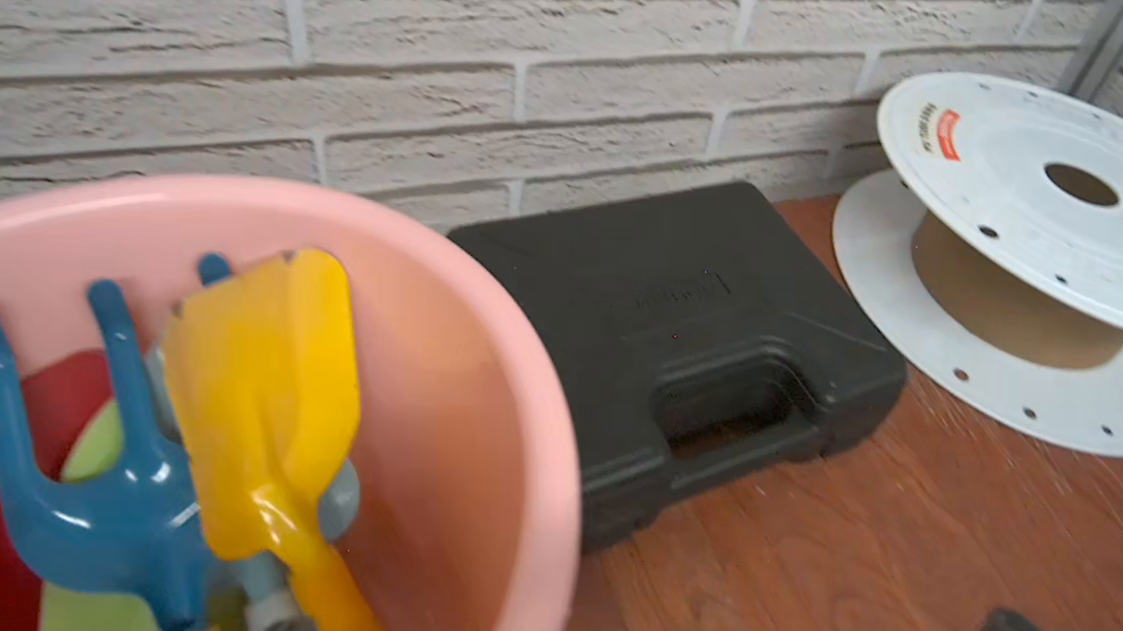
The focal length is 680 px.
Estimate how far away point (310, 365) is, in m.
0.23
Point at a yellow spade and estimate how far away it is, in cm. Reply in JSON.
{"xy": [263, 387], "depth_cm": 22.1}
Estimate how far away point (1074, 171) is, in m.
0.52
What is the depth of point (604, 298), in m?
0.39
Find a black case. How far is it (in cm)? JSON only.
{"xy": [722, 361], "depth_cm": 37.0}
